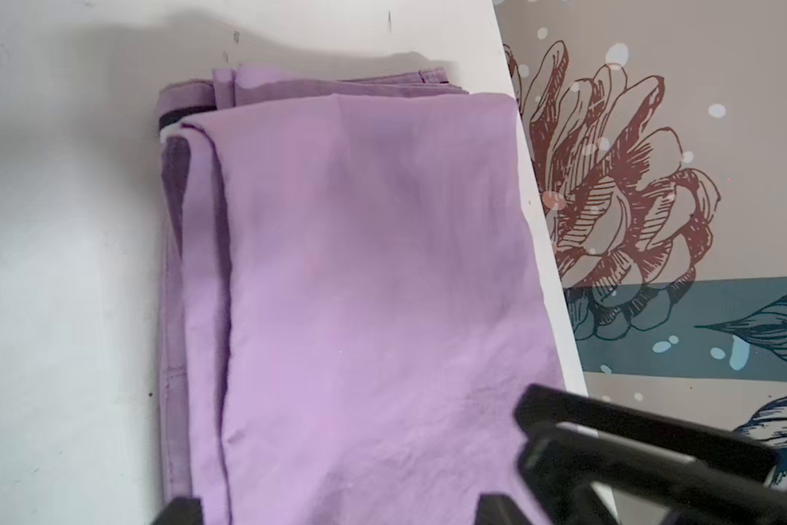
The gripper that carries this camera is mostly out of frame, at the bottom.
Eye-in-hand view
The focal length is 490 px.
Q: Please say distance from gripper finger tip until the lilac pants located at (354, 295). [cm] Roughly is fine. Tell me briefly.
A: Something like 12 centimetres.
